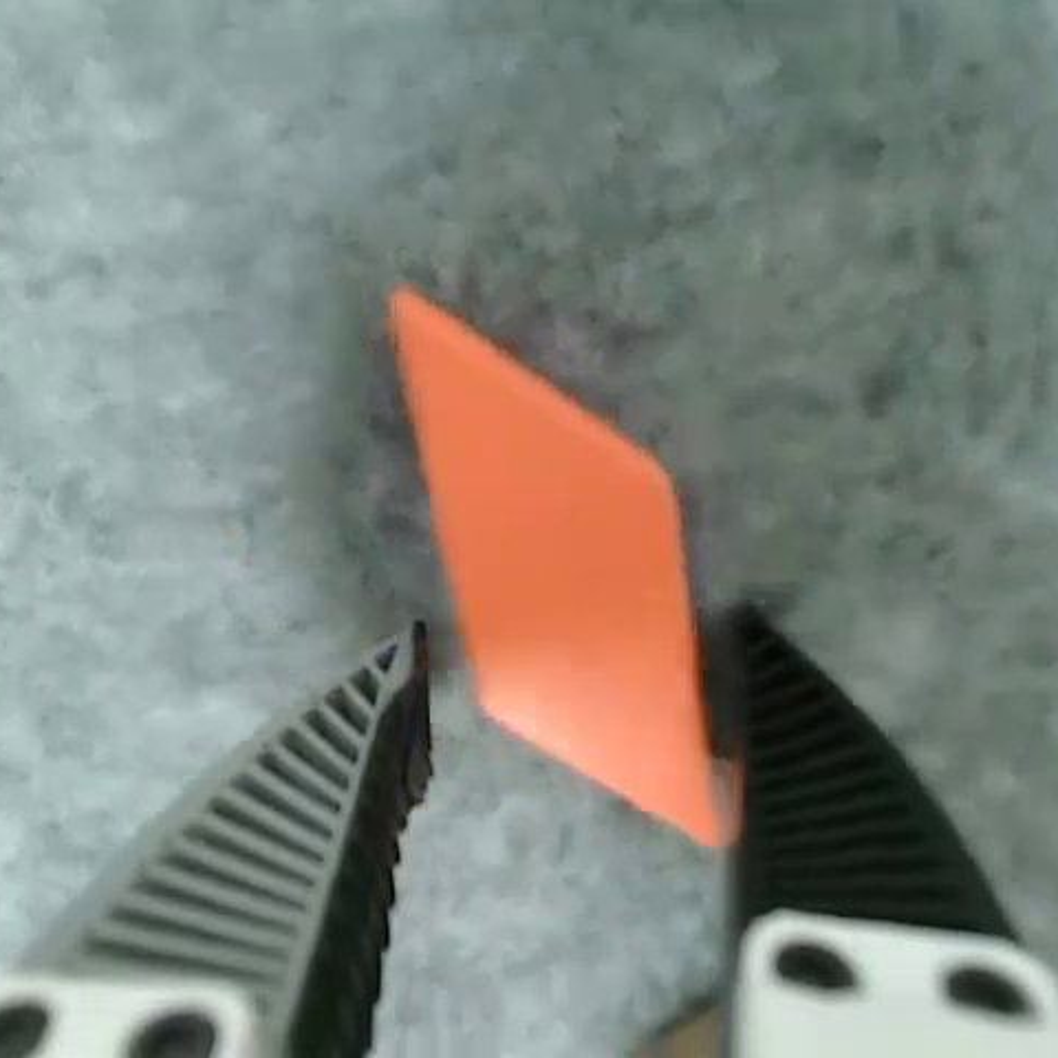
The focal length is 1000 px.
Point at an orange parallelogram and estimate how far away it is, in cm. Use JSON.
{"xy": [558, 523], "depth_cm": 11.4}
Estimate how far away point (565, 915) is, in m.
0.14
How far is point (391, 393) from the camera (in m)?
0.11
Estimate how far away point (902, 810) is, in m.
0.09
